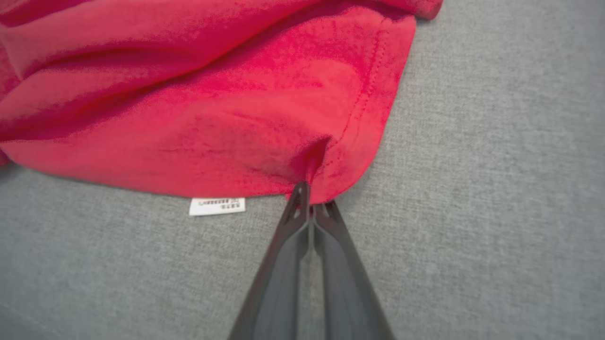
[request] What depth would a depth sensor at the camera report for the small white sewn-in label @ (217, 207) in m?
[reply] Approximately 0.108 m.
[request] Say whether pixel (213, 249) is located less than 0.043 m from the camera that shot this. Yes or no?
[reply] no
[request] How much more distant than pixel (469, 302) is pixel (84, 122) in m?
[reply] That's about 0.047 m.
